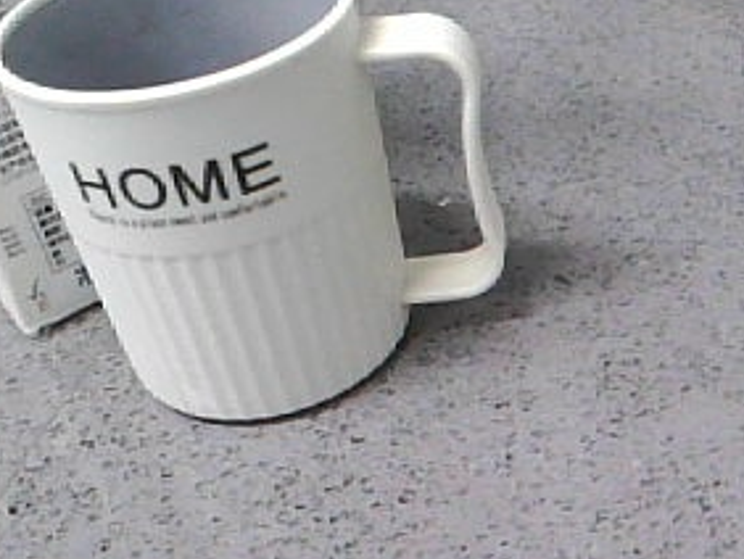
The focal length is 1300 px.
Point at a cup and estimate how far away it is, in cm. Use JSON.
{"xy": [188, 88], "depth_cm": 26.9}
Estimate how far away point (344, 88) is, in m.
0.292
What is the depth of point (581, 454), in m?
0.311
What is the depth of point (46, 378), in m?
0.353
